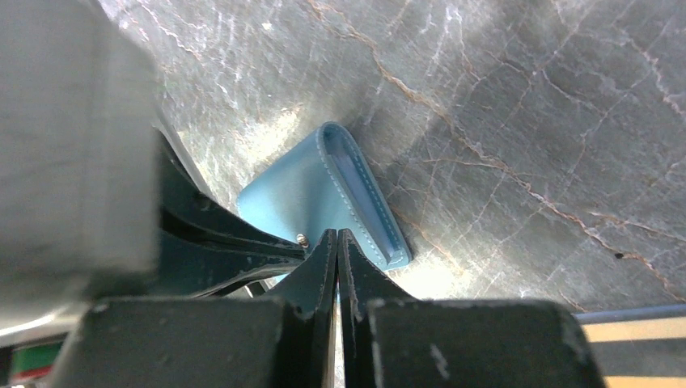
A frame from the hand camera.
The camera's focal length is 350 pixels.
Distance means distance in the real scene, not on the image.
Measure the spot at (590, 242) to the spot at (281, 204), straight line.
~5.5 inches
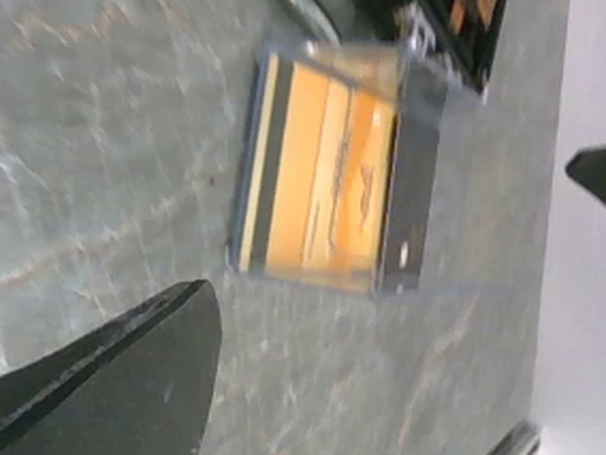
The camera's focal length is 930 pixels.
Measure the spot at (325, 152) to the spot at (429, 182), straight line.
~5.6 inches
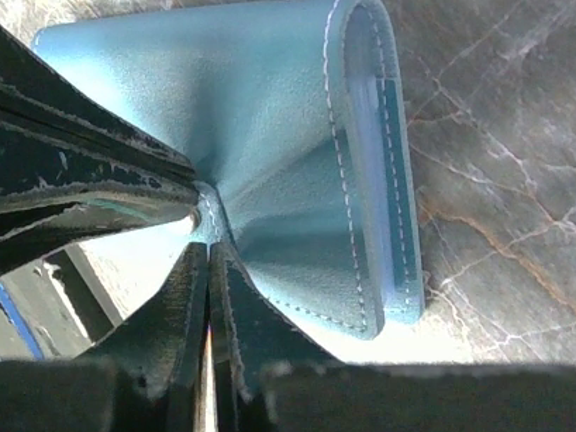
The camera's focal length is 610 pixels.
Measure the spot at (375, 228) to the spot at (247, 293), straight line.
~1.3 inches
